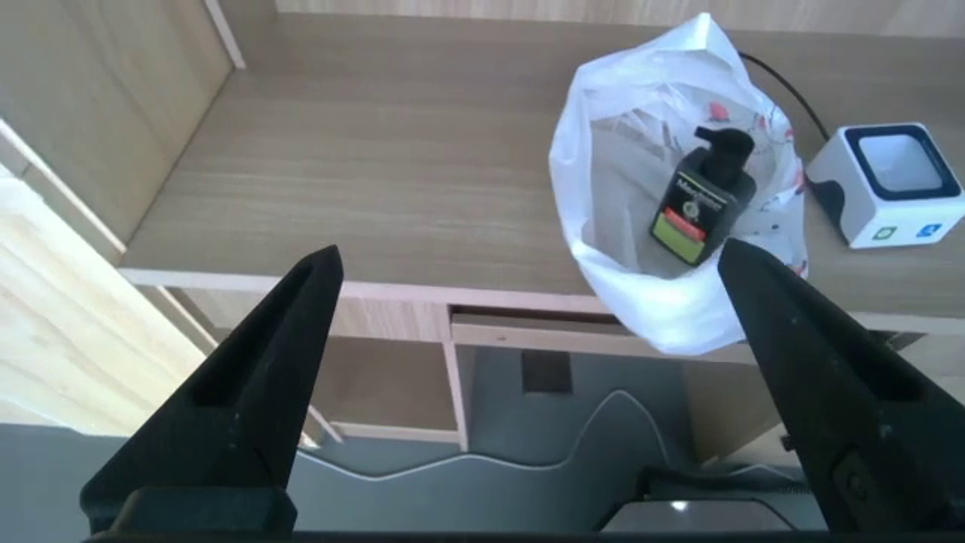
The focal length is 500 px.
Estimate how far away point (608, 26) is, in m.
0.720
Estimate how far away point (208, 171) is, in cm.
54.8
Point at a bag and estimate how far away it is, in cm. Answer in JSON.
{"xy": [665, 88], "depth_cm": 55.5}
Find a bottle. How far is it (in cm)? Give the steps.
Position in the image: (712, 189)
Edges: (673, 175), (742, 211)
Apparent span = sqrt((742 - 673)**2 + (211 - 175)**2) = 78 px
True span ~ 6.4 cm
Depth = focal length * true span / apparent span = 500 * 6.4 / 78 = 41.0 cm
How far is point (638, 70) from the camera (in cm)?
51.1
